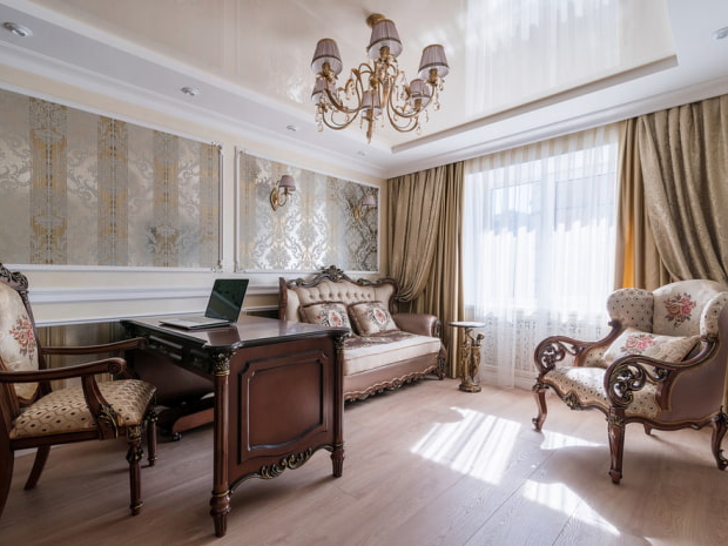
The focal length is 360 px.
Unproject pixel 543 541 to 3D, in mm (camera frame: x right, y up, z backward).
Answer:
(753, -1138, -1574)

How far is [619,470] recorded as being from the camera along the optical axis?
80.3 inches

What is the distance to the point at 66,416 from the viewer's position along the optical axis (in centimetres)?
152

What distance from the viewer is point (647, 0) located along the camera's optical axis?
210 cm

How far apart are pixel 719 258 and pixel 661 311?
2.19ft

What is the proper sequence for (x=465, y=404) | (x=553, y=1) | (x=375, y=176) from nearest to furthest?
(x=553, y=1), (x=465, y=404), (x=375, y=176)

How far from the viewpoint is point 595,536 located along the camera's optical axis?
1.62 meters

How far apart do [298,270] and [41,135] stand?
2287 millimetres

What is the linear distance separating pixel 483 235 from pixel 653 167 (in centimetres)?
153

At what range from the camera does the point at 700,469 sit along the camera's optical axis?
7.27ft

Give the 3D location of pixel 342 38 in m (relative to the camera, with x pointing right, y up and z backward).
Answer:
(-0.15, 1.55, -2.38)

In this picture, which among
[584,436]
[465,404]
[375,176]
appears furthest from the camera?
[375,176]

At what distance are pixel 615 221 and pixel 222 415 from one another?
3.41 meters

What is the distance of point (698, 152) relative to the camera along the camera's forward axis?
288 cm

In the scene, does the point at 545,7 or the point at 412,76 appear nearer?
the point at 545,7

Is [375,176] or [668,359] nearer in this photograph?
[668,359]

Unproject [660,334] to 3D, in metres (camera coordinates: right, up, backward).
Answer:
(2.04, -0.42, -2.61)

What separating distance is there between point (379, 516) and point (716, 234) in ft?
10.1

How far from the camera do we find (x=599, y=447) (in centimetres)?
245

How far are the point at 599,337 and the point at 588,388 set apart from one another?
1220 millimetres

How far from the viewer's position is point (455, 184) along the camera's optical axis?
14.2 ft

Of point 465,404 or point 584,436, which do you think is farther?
point 465,404

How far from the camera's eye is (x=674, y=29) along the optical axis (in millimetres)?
2166
